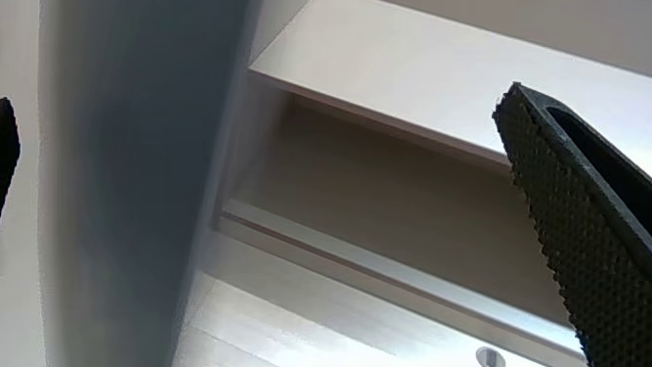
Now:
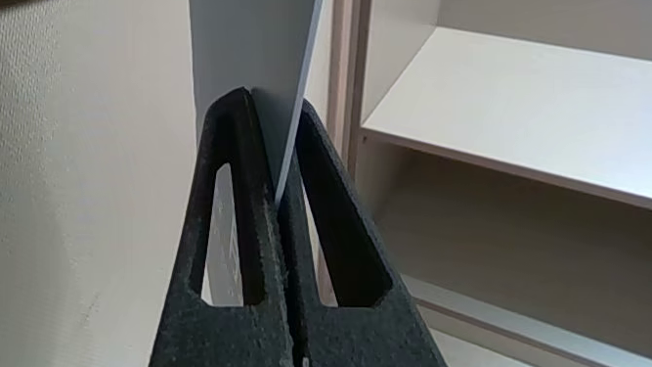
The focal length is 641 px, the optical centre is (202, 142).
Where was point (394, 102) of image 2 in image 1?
[278, 50]
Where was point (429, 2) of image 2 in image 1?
out of view
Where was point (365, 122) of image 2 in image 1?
[251, 65]
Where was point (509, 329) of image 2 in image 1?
[364, 266]
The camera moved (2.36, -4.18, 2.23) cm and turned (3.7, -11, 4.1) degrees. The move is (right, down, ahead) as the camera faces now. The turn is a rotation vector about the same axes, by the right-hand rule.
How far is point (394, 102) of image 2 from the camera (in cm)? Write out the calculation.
Same point in image 1: (278, 50)
Lens distortion: small
Corrected for the turn = (278, 50) rotated by (-3.7, 11, -4.1) degrees = (401, 79)
Disparity in y = 79 - 102 = -23 px
Pixels from centre = 79 - 142 = -63 px
Depth = (focal length · move down - pixels from centre · move ahead) / disparity = (641 · (-4.18) - (-63) · 2.23) / (-23) = (-2679.38 - (-140.49)) / (-23) = -2538.89 / (-23) = 110.4 cm
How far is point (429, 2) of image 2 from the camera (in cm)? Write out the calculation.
Same point in image 1: out of view, so can't triangulate
Depth ≈ 117.4 cm
